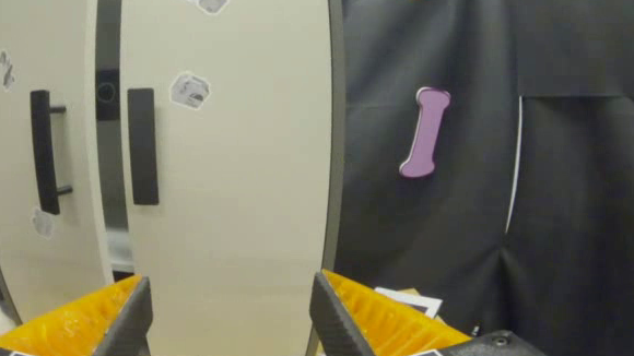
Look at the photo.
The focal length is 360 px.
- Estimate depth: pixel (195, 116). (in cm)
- About 35.2 cm
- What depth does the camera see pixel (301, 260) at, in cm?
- About 43.8 cm
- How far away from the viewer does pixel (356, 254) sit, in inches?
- About 41.5 in
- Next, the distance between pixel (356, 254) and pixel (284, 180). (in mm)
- About 723 mm
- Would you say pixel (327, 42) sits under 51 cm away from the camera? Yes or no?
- Yes
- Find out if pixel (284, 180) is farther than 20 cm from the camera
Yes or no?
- Yes
